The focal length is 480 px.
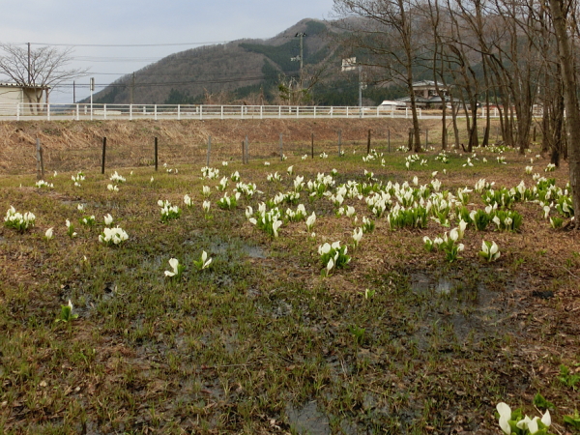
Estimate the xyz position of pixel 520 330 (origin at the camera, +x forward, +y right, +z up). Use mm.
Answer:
(4129, 1966, -960)

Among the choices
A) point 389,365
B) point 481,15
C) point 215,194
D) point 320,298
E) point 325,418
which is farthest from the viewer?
point 481,15

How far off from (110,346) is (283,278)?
86.3 inches

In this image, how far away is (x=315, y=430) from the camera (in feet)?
9.45

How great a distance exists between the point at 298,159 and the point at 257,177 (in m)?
6.43

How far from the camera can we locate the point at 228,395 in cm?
320

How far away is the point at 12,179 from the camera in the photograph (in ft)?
48.9

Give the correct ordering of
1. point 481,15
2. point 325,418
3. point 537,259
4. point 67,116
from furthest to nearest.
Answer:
point 67,116
point 481,15
point 537,259
point 325,418

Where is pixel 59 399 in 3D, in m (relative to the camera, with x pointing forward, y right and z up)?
(3.11, -1.48, -1.17)

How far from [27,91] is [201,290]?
4213 cm

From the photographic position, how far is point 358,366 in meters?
3.54

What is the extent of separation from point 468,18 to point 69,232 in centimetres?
1977

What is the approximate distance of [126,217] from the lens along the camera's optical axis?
28.7 ft

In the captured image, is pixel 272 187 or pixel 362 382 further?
pixel 272 187

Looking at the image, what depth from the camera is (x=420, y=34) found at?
23.5 meters

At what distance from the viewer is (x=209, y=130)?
3575 cm

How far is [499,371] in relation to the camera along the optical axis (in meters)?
3.42

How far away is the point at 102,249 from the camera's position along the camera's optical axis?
21.7 feet

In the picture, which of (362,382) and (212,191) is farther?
(212,191)

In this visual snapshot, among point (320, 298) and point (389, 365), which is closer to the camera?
point (389, 365)

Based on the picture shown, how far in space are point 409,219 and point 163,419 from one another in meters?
5.28

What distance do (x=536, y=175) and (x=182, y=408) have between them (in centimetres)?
1022

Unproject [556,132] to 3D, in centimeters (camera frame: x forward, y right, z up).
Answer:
(1430, 786, 250)
